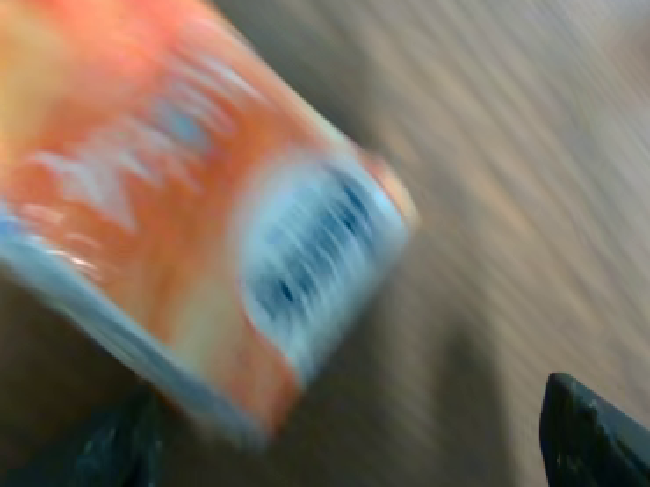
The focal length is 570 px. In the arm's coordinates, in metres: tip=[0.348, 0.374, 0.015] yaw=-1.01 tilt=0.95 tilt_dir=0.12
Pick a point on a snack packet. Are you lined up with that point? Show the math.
Snack packet: at (57, 102)
Going straight down, the gripper lands at: (283, 434)
Gap right in the picture ≈ -0.051 m
Gap up in the picture ≈ 0.040 m
Picture right, in the arm's axes = (cos(yaw), sin(yaw)) = (cos(-1.01), sin(-1.01)) = (0.532, -0.847)
Picture up, in the arm's axes = (-sin(yaw), cos(yaw)) = (0.847, 0.532)
Move = gap right × picture right + gap up × picture up = -0.051 × (0.532, -0.847) + 0.040 × (0.847, 0.532) = (0.007, 0.064) m
Goal = tip + move = (0.348, 0.374) + (0.007, 0.064) = (0.355, 0.438) m
Length of the move = √(0.007² + 0.064²) = 0.064 m
Lined up (within 0.02 m)? 0.064 ≥ 0.02, so no
